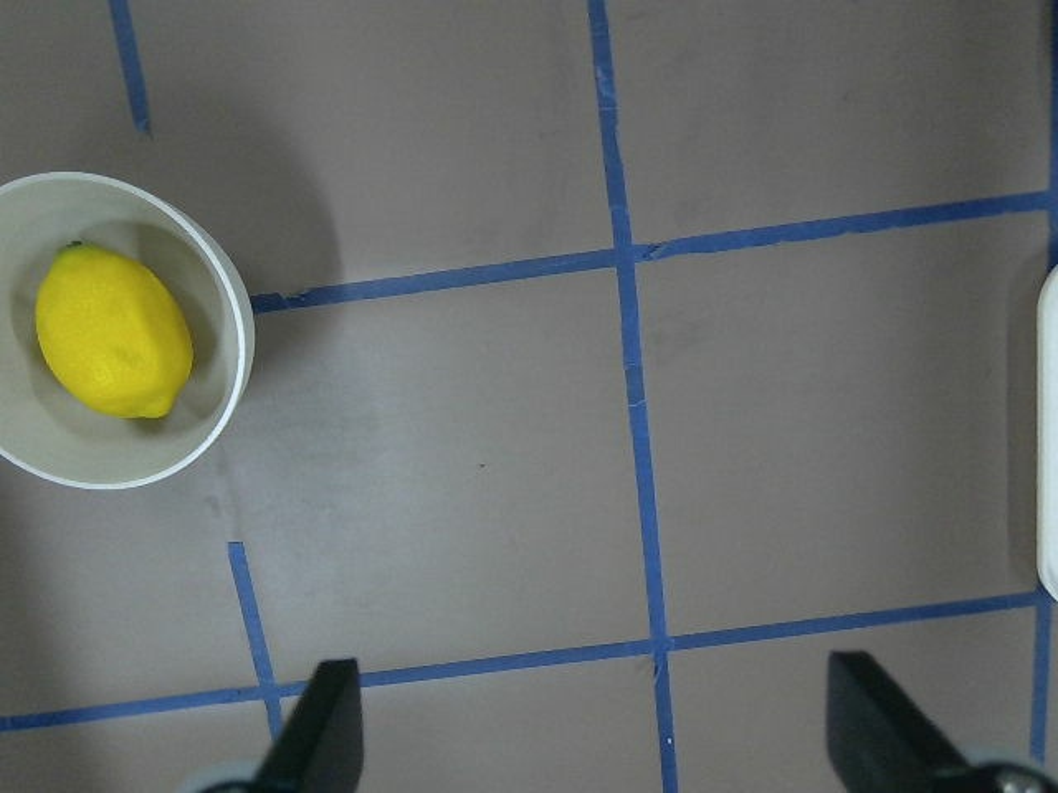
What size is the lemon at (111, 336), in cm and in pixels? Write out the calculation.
Real span ≈ 7.4 cm
Endpoints: (76, 398), (150, 269)
Span in the image = √((150 - 76)² + (398 - 269)²) = 149 px
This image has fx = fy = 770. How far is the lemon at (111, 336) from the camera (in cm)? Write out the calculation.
Depth = focal length · real span / span in the image = 770 · 7.4 / 149 = 38.2 cm
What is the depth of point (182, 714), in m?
0.486
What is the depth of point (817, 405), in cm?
44.1
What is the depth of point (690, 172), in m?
0.411
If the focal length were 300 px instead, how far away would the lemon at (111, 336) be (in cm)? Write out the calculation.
Depth = focal length · real span / span in the image = 300 · 7.4 / 149 = 14.9 cm
